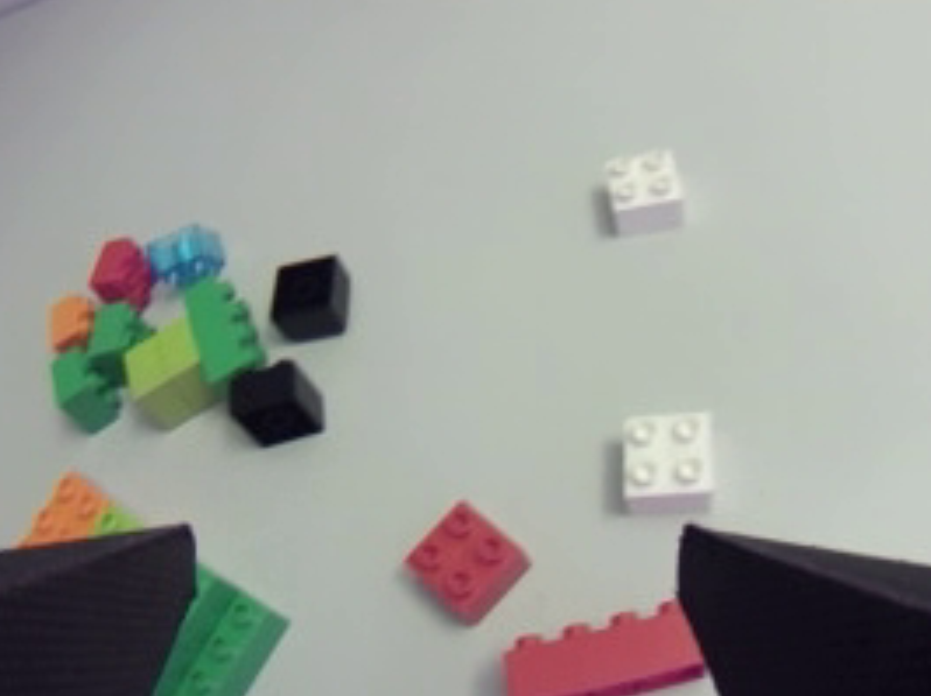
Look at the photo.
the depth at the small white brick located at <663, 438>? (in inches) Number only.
11

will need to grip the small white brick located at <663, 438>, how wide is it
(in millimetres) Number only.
31

